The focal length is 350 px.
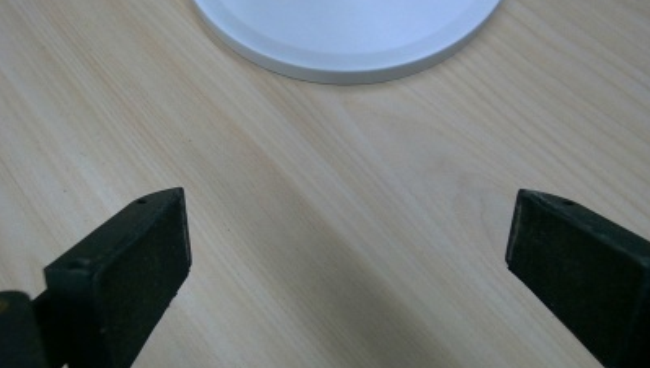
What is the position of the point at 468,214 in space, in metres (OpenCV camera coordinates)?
(0.072, 0.015, 0.178)

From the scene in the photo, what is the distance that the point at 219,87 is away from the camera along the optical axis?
0.198 metres

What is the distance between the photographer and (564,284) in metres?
0.078

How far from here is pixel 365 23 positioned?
0.640 ft

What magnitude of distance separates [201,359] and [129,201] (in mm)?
86

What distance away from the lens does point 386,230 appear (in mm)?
176

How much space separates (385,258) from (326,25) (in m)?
0.129

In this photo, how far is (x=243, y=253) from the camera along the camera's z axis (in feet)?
0.566

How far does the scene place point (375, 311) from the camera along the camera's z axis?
0.543 ft

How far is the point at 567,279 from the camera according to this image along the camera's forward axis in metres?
0.077

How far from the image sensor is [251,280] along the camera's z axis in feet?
0.555

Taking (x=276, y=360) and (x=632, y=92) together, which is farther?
(x=632, y=92)

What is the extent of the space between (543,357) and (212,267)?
157 mm

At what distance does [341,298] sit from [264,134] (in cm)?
9.3

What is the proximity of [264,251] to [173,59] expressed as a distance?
124 millimetres

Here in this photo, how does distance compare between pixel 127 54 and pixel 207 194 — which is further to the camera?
pixel 127 54

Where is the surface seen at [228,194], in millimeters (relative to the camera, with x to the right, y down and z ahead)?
(-49, 5, 181)

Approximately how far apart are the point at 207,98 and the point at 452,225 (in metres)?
0.147

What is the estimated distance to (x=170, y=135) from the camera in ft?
0.621

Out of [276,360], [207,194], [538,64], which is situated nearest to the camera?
[276,360]

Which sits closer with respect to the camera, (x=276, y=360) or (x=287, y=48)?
(x=276, y=360)

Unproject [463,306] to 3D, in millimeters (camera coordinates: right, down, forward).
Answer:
(65, 57, 166)

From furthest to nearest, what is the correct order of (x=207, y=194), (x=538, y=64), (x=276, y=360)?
(x=538, y=64) > (x=207, y=194) > (x=276, y=360)
